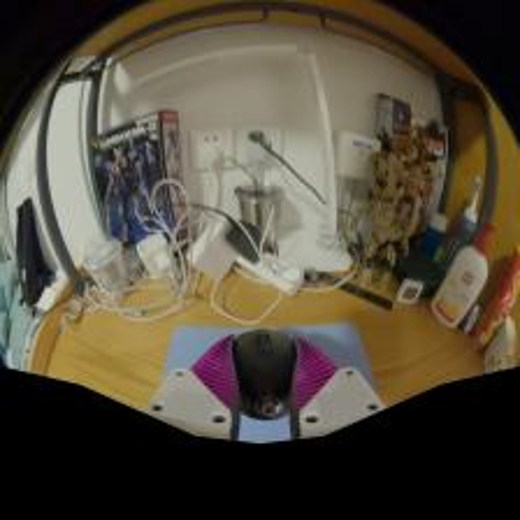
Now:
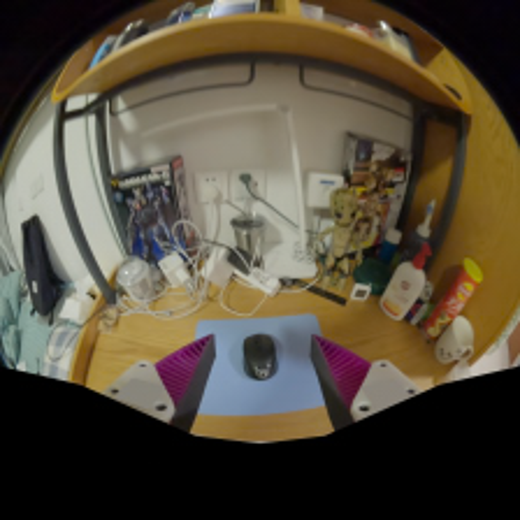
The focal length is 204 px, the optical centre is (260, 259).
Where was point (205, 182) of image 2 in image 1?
[204, 142]
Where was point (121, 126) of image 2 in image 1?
[115, 87]
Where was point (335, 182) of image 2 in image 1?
[372, 146]
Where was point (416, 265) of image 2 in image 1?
[480, 250]
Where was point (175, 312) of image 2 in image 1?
[148, 311]
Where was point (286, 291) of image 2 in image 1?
[311, 289]
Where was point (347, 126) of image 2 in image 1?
[377, 88]
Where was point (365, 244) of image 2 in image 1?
[408, 231]
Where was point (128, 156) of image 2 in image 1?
[118, 118]
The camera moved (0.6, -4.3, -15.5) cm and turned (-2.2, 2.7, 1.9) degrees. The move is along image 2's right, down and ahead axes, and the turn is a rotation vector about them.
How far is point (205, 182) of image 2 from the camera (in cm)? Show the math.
In image 1: (204, 142)
Lens distortion: too large to triangulate
Estimated depth ≈ 48.6 cm
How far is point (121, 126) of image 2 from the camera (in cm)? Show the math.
In image 1: (115, 87)
Lens distortion: too large to triangulate
Estimated depth ≈ 35.1 cm
